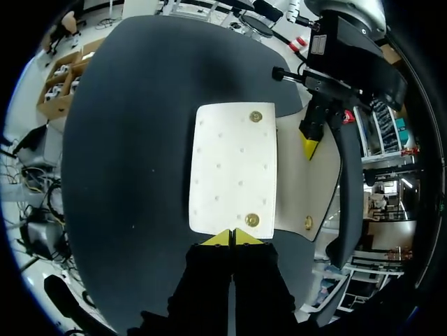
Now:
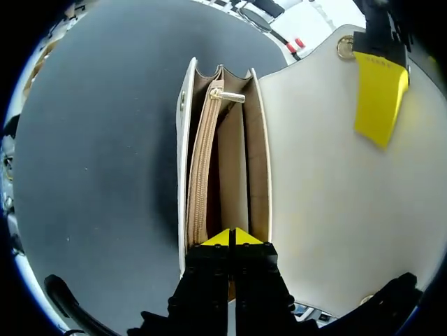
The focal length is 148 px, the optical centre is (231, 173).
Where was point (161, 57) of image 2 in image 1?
[196, 84]
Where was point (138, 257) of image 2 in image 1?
[193, 233]
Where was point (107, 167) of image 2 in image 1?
[171, 169]
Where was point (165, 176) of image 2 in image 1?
hidden
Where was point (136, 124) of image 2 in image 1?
[189, 137]
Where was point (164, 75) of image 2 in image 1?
[202, 100]
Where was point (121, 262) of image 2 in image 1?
[180, 239]
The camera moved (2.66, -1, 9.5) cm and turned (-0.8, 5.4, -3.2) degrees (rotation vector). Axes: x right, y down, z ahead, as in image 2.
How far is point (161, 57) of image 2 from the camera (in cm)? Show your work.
Same point in image 1: (196, 84)
Lens distortion: too large to triangulate
Estimated depth ≈ 17.0 cm
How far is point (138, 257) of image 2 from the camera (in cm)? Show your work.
Same point in image 1: (193, 233)
Lens distortion: too large to triangulate
Estimated depth ≈ 14.3 cm
